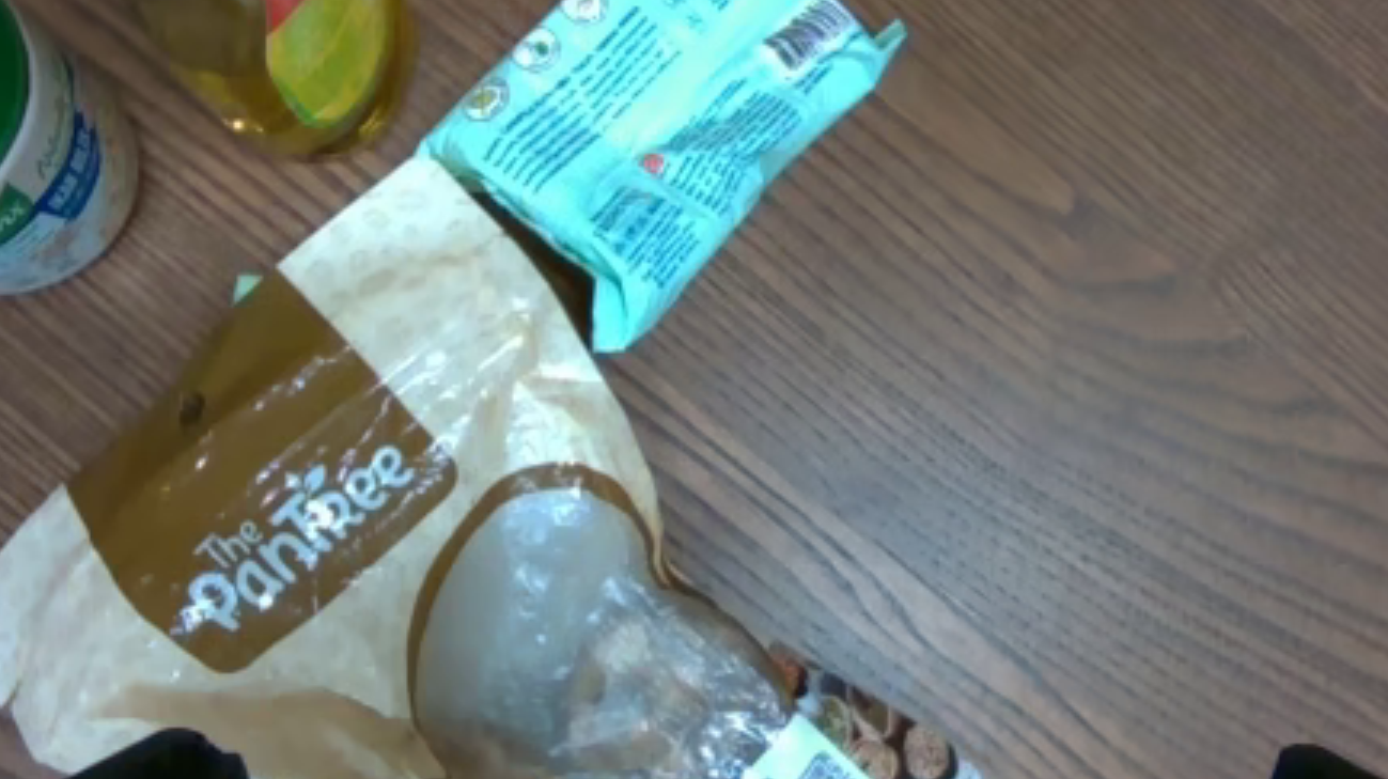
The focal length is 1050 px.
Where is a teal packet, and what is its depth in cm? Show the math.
Location: (694, 65)
Opposite edges: (558, 4), (757, 196)
Apparent span = √((757 - 558)² + (196 - 4)²) = 277 px
Actual span ≈ 7.2 cm
Distance = focal length × actual span / apparent span = 1050 × 7.2 / 277 = 27.3 cm
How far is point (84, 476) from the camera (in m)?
0.23
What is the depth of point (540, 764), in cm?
25.2
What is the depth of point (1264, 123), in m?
0.33
